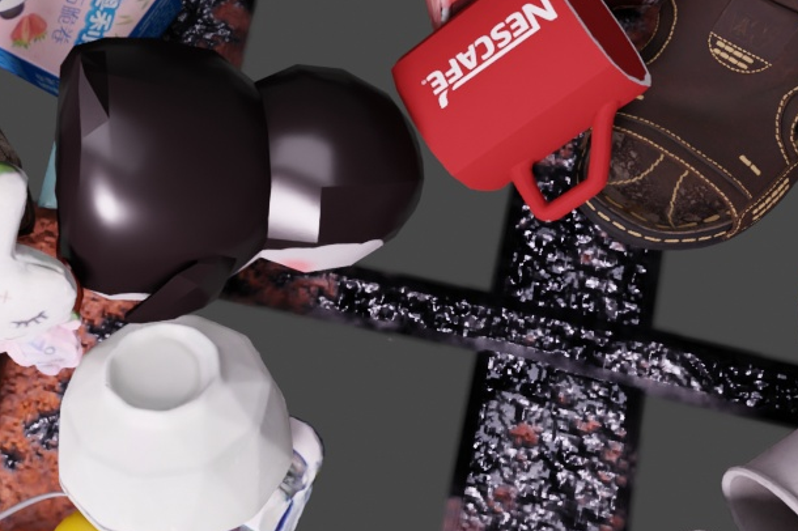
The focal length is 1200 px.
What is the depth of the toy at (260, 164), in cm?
59.2
